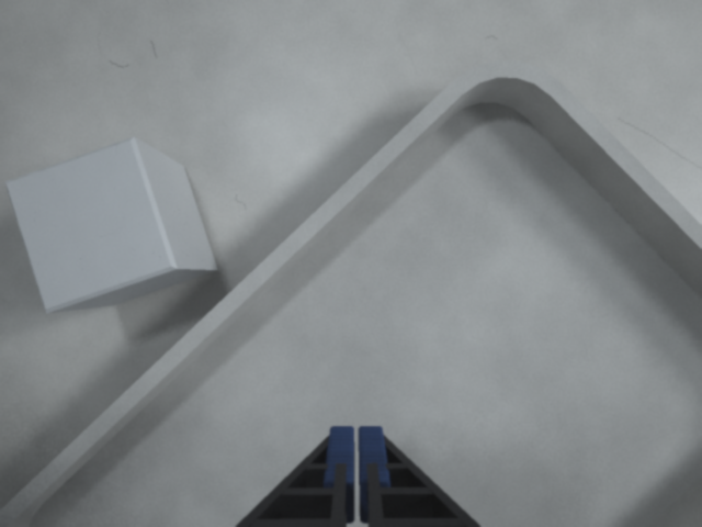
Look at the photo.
Which direction and how far sideways to align the fingertips with the tray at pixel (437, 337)?
Right by 1.4 inches
How far off is point (592, 468) from the hand's fingertips?
About 5.1 inches
Say whether the arm needs to shift left or right to align with point (282, 394).
Left
For alignment with point (513, 512), is a rightward move of the end effector required? Reply YES or NO.
YES
